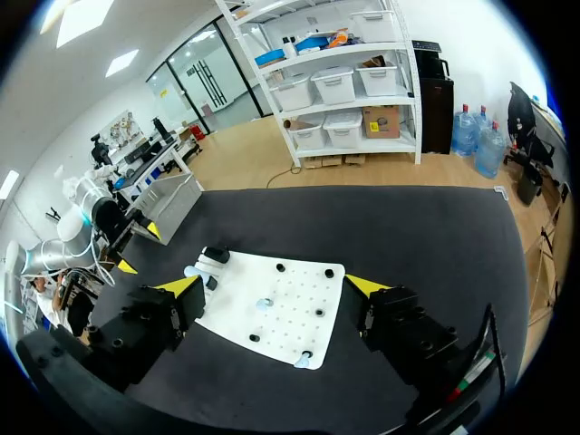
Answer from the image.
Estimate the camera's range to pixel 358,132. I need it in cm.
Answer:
Roughly 132.1 centimeters.
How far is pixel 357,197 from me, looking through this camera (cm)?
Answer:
Around 34.9 centimeters.
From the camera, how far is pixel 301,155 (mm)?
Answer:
Roughly 1712 millimeters from the viewpoint.
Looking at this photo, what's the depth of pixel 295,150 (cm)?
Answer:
About 172.0 centimeters.
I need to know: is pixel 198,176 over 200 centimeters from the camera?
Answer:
yep
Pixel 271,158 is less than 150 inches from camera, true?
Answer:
yep
